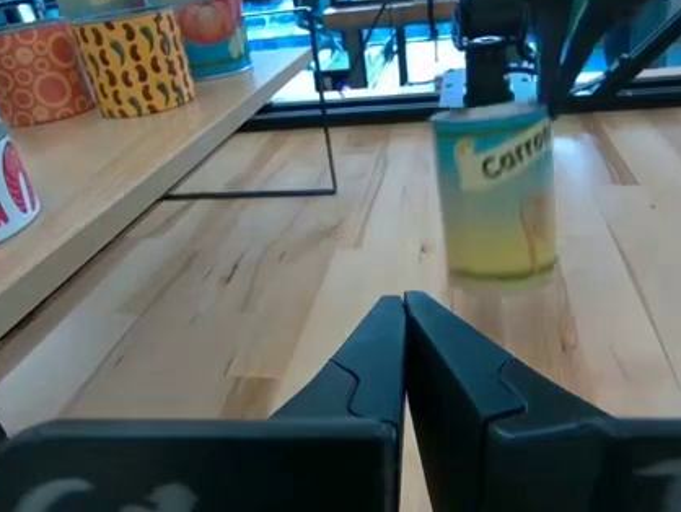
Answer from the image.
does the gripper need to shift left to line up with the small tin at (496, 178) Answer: no
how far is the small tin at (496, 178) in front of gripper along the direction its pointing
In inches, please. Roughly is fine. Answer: 7 inches
